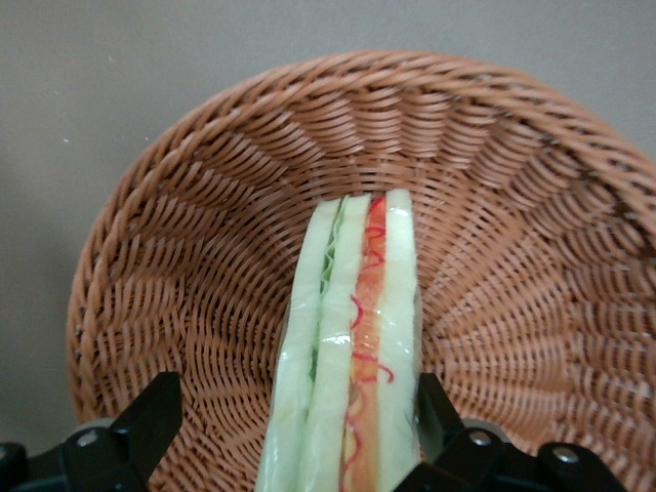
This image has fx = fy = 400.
Point to a sandwich, then give the depth in inches. Write "N/A" for anything that's not in the picture. Answer: (349, 359), 6 inches
From the camera's point of view, which is nearer: the spot at pixel (100, 434) or the spot at pixel (243, 153)? Answer: The spot at pixel (100, 434)
